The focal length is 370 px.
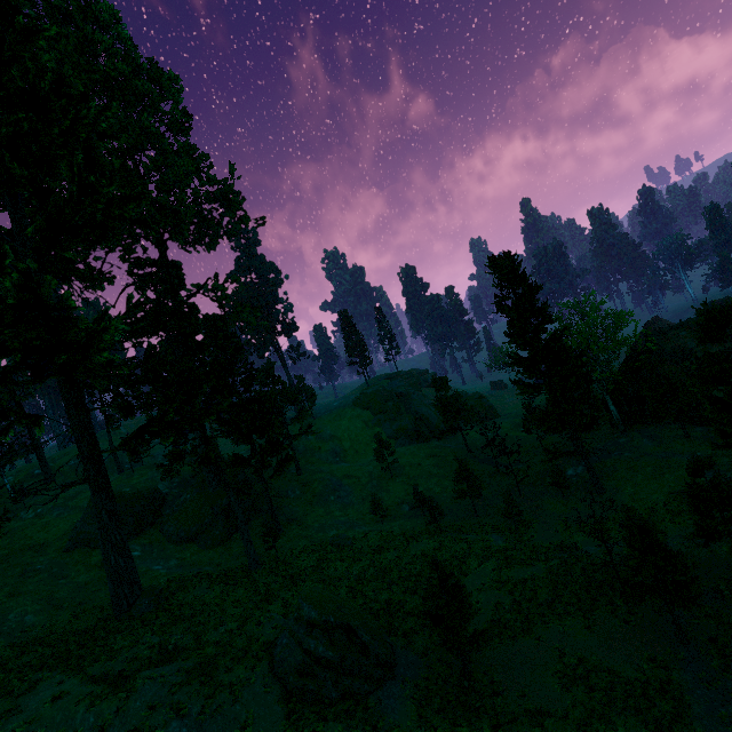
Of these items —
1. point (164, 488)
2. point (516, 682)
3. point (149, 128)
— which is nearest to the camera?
point (516, 682)

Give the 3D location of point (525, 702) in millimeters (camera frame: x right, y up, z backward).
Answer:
(7343, -15502, -16844)

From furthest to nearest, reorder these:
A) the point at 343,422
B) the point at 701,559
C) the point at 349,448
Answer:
the point at 343,422 → the point at 349,448 → the point at 701,559

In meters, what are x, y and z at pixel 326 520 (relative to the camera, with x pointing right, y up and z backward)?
(-4.31, -16.91, -39.94)

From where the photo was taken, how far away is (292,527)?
39562mm

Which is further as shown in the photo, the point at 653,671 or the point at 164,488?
the point at 164,488

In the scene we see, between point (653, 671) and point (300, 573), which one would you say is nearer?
point (653, 671)

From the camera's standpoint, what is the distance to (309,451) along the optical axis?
196 feet

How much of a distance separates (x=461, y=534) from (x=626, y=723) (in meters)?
18.8

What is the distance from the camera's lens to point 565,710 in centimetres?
1596

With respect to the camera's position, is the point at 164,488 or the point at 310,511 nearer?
the point at 310,511

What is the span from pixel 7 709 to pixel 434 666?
68.5 feet

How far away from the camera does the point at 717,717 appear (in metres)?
13.9

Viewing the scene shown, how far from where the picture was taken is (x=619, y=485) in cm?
3441

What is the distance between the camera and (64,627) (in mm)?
26359

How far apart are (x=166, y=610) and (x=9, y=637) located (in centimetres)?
1020

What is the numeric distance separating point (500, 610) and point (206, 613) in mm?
20263

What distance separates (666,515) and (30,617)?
160 feet

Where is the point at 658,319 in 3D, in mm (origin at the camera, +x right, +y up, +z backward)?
(62727, 9943, -78562)

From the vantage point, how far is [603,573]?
23.5 metres

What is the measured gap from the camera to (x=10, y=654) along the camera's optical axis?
916 inches

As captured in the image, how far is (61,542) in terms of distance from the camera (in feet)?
122

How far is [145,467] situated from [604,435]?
62860mm
